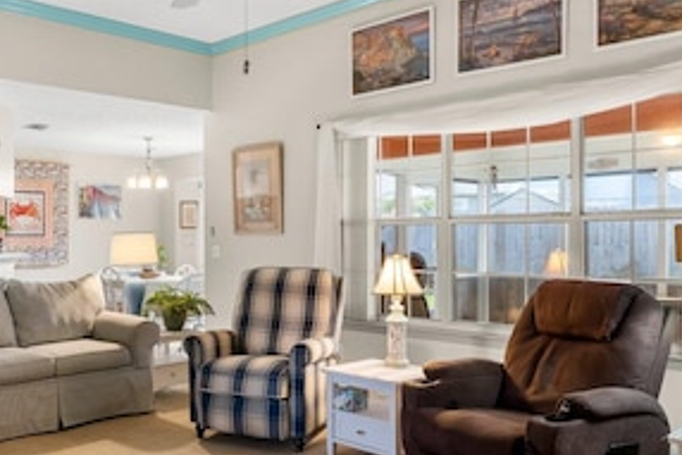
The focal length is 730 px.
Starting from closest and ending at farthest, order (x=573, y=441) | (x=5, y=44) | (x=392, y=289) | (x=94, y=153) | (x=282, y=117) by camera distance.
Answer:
(x=573, y=441) < (x=392, y=289) < (x=5, y=44) < (x=282, y=117) < (x=94, y=153)

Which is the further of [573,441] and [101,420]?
[101,420]

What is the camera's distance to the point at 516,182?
15.6 ft

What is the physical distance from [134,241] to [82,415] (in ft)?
5.52

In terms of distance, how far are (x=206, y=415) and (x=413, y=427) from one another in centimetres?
135

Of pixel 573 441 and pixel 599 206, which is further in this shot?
pixel 599 206

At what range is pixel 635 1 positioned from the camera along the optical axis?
4197 mm

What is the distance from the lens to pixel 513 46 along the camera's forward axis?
4.65 meters

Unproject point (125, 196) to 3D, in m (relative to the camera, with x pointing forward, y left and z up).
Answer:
(10.38, 3.17, 0.45)

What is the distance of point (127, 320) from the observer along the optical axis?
466 centimetres

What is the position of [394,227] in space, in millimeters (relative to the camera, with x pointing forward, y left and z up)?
(5311, -346, -7)

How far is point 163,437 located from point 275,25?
3351mm

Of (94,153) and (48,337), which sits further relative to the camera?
(94,153)

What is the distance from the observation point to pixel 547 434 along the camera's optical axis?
2.77 metres

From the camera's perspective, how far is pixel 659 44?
4131 mm

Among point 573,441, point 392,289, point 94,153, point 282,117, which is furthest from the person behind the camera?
point 94,153

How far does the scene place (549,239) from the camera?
4608mm

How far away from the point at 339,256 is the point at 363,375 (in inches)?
65.4

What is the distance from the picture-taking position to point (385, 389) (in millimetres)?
3741

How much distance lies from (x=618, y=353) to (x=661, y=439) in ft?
1.23

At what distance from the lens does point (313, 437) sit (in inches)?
169

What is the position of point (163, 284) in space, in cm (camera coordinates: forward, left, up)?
(793, 199, -64)

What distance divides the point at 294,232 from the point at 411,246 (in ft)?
3.35
